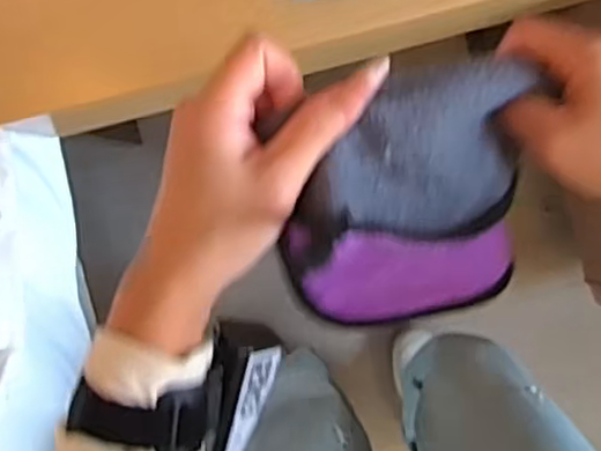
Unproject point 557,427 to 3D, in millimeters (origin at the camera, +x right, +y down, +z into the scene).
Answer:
(210, 165, 679)

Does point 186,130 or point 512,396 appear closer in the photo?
point 186,130

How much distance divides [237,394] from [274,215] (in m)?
0.102

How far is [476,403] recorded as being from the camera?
0.721 metres

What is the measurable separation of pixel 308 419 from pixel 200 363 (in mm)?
411

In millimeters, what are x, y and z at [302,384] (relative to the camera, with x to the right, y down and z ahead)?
(2, 152, 784)

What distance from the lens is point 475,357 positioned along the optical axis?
758 mm

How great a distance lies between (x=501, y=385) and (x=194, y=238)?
17.68 inches

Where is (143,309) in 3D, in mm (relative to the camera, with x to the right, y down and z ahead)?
(-65, 35, 340)

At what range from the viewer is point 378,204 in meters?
0.365

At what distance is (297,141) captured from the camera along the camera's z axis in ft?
1.129

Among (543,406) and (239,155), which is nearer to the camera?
(239,155)

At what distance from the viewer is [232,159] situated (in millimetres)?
335

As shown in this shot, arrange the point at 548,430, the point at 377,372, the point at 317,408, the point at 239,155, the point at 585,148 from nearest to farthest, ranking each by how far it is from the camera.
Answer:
the point at 239,155 → the point at 585,148 → the point at 548,430 → the point at 317,408 → the point at 377,372

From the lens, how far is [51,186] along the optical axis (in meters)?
0.854

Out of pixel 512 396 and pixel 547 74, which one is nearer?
pixel 547 74

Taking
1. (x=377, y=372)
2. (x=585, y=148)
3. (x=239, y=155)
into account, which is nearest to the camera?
(x=239, y=155)

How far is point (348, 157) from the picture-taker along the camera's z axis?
359mm

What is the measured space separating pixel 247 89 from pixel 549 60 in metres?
0.159

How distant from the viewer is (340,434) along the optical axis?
0.739m

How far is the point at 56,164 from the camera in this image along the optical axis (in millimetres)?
854

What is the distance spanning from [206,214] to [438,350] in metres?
0.515

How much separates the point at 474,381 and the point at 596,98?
1.303 ft
